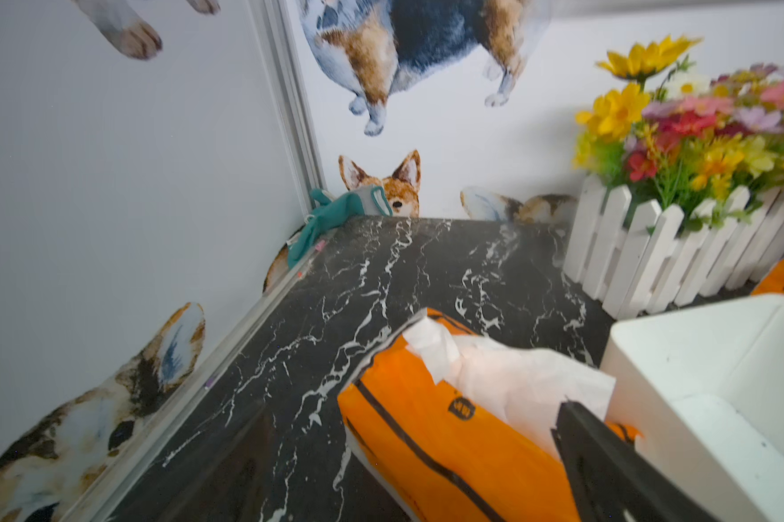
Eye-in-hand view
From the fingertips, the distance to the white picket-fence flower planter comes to 0.265 m.
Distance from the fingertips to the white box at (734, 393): 0.283 m.
